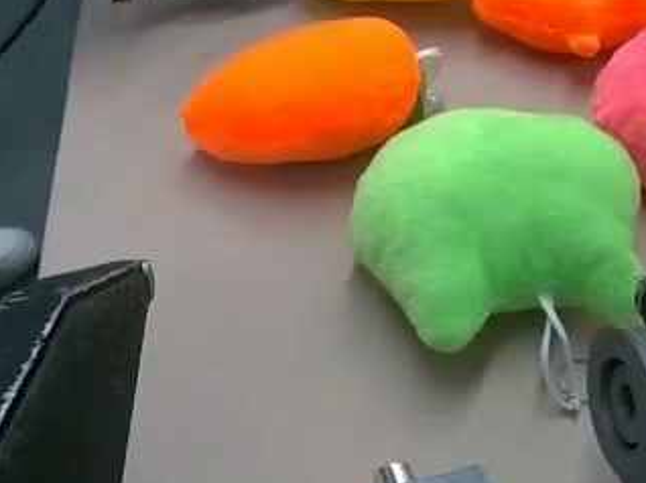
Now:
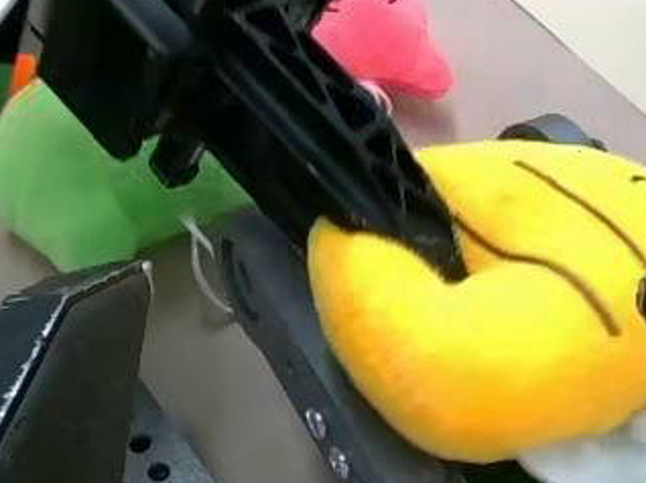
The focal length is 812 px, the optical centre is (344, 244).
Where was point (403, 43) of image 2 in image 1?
out of view
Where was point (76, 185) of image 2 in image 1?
[449, 244]
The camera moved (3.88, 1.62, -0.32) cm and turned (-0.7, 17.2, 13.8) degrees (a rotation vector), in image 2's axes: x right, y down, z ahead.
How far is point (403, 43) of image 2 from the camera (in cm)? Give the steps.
In image 1: out of view, so can't triangulate
Estimated depth ≈ 32.2 cm
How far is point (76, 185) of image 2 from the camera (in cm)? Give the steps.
In image 1: (449, 244)
Lens distortion: small
Corrected for the turn = (449, 244) rotated by (0.7, -17.2, -13.8) degrees = (201, 238)
Disparity in x = 201 - 76 = 125 px
Pixels from centre = 201 - 344 = -143 px
Depth = (focal length × move right - pixels from centre × move ahead) / disparity = (812 × 3.88 - (-143) × (-0.32)) / 125 = (3150.56 - 45.76) / 125 = 3104.8 / 125 = 24.8 cm
